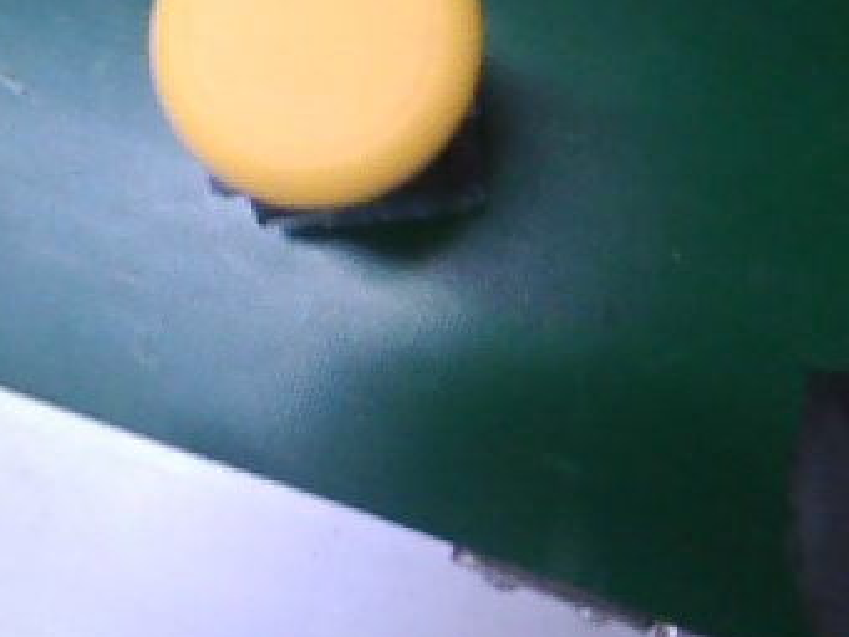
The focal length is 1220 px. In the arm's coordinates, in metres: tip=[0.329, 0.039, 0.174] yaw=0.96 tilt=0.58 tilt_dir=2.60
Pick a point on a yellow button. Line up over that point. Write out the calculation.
Yellow button: at (314, 13)
Spot straight below the gripper: (420, 455)
Offset right in the image ≈ -0.009 m
Offset up in the image ≈ 0.051 m
Image right, in the arm's axes = (cos(yaw), sin(yaw)) = (cos(0.96), sin(0.96)) = (0.574, 0.819)
Image up, in the arm's axes = (-sin(yaw), cos(yaw)) = (-0.819, 0.574)
Move = offset right × image right + offset up × image up = -0.009 × (0.574, 0.819) + 0.051 × (-0.819, 0.574) = (-0.047, 0.022) m
Target = tip + move = (0.329, 0.039) + (-0.047, 0.022) = (0.282, 0.061) m
Length of the move = √((-0.047)² + 0.022²) = 0.052 m
Lined up before moving (within 0.02 m)? 0.052 ≥ 0.02, so no
